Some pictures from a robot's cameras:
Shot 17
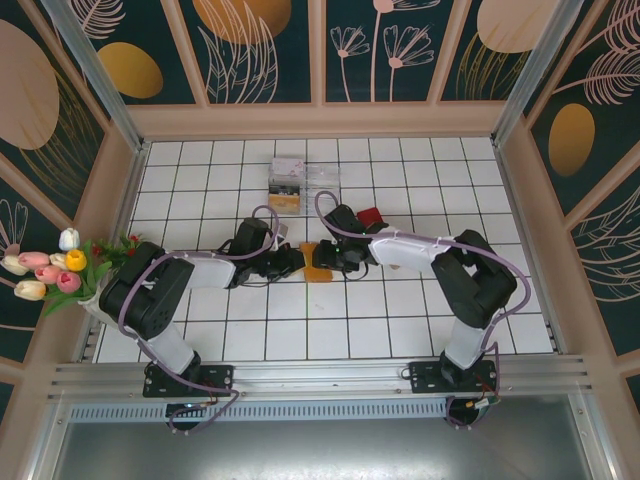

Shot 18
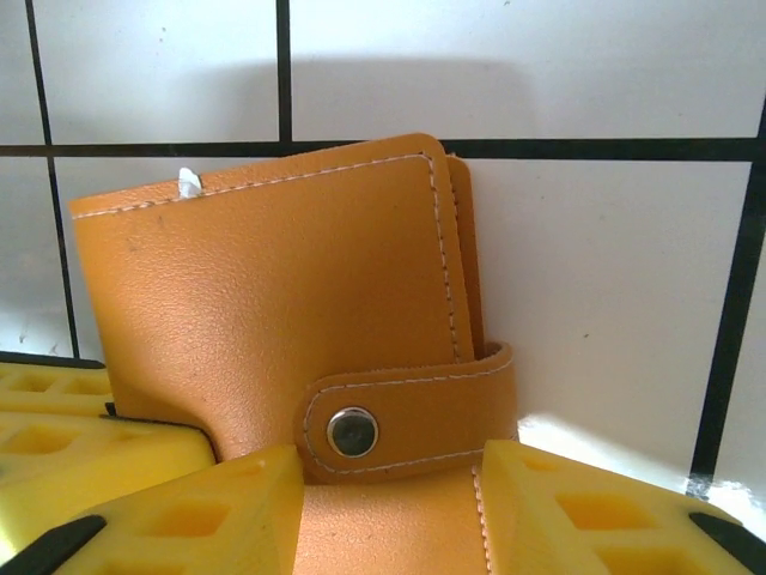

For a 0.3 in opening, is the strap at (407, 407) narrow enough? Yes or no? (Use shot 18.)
No
